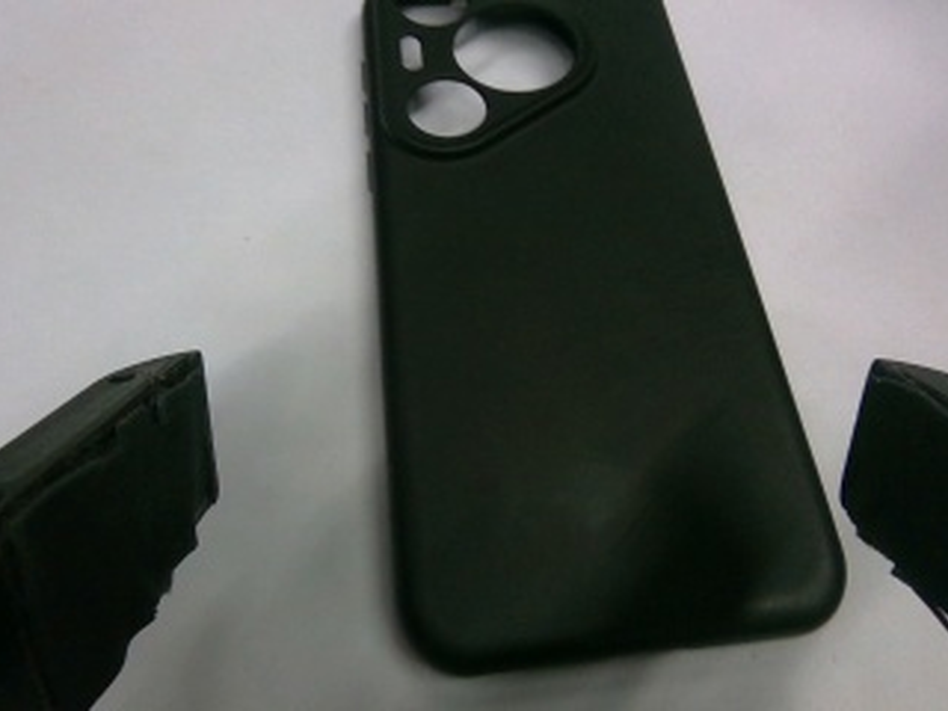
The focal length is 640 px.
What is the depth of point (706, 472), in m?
0.113
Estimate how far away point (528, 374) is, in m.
0.119
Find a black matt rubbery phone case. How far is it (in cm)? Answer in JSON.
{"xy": [608, 511], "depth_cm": 11.0}
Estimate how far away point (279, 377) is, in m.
0.127
